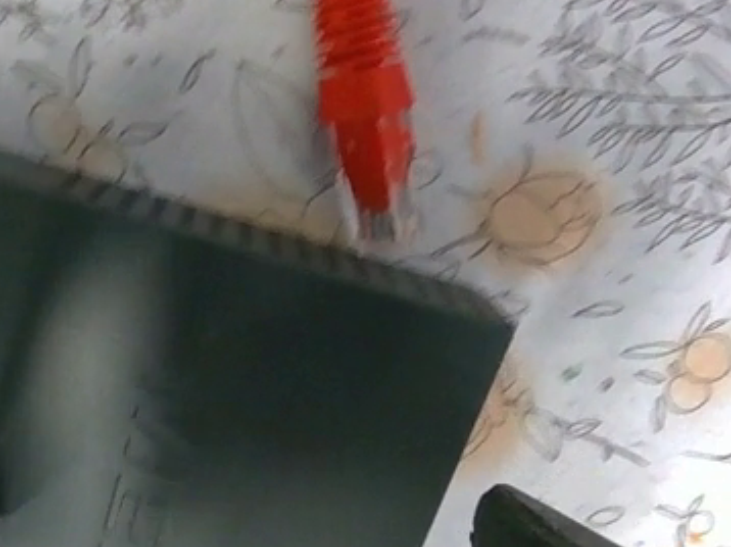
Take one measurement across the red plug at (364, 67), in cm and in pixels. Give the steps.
Actual size ~ 1.3 cm
Edges: (321, 70), (403, 66)
Apparent size = sqrt((403 - 321)**2 + (70 - 66)**2) = 82 px
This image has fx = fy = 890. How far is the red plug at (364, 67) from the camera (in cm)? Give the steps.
Depth = focal length * actual size / apparent size = 890 * 1.3 / 82 = 14.1 cm
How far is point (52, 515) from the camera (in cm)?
15.3
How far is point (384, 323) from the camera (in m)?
0.140
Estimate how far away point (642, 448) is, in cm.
17.6
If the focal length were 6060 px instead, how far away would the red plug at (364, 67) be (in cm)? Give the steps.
Depth = focal length * actual size / apparent size = 6060 * 1.3 / 82 = 96.1 cm
